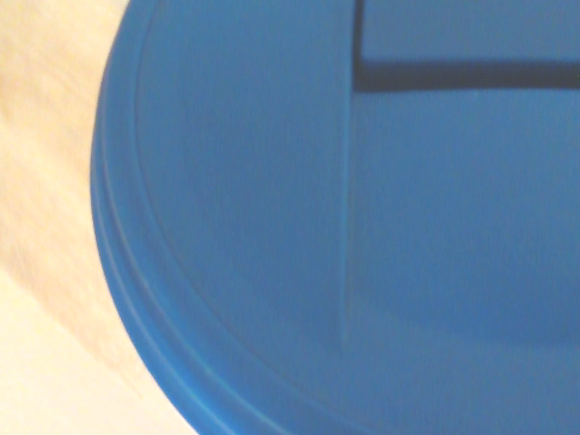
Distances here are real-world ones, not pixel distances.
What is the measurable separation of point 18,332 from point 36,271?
3.0cm

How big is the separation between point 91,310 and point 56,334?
19mm

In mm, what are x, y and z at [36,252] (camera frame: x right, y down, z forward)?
(-121, 17, 351)

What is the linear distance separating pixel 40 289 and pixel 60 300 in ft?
0.04

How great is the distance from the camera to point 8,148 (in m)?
0.35

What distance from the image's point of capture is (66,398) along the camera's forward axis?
1.155 feet

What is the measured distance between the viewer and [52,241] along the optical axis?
352 millimetres

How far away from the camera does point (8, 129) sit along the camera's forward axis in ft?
1.15

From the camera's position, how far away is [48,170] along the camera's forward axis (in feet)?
1.16

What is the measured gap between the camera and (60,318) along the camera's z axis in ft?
1.16

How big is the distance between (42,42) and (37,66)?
1.2 centimetres

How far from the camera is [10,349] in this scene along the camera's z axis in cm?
34.8

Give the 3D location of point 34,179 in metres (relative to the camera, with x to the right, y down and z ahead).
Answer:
(-0.123, -0.018, 0.352)

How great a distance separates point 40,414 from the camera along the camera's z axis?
350 millimetres

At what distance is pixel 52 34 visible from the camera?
0.36 metres

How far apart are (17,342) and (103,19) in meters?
0.16

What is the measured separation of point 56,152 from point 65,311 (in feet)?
0.25

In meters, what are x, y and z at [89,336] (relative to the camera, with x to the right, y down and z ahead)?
(-0.097, 0.058, 0.354)
